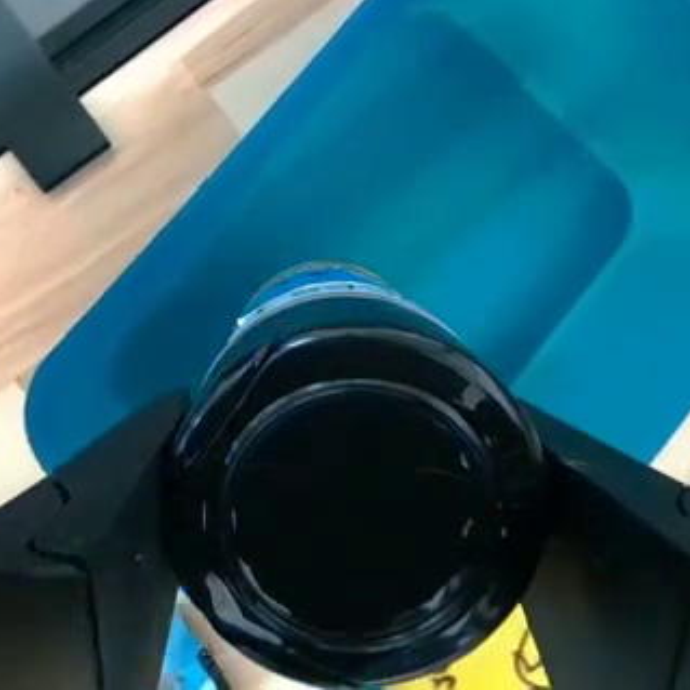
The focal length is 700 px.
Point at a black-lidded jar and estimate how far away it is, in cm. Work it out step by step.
Location: (355, 466)
Edges: (201, 388), (513, 606)
Span in the image = √((513 − 201)² + (606 − 388)²) = 381 px
True span ≈ 4.4 cm
Depth = focal length × true span ÷ span in the image = 700 × 4.4 ÷ 381 = 8.1 cm
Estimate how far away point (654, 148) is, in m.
0.222
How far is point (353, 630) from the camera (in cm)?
8.1
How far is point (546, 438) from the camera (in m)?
0.086
